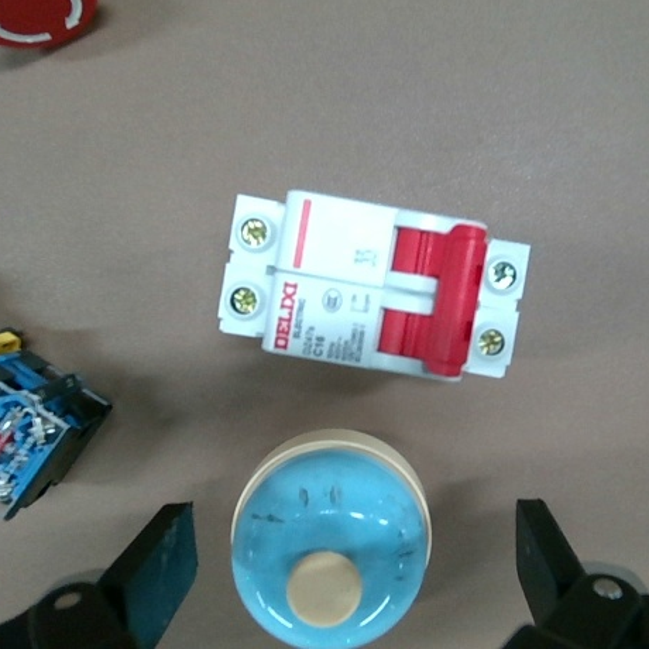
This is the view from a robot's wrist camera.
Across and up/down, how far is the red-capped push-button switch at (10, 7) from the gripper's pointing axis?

You'd move 9.6 centimeters left and 14.6 centimeters up.

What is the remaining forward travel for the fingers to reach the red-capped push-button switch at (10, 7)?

Estimated 0.7 centimeters.

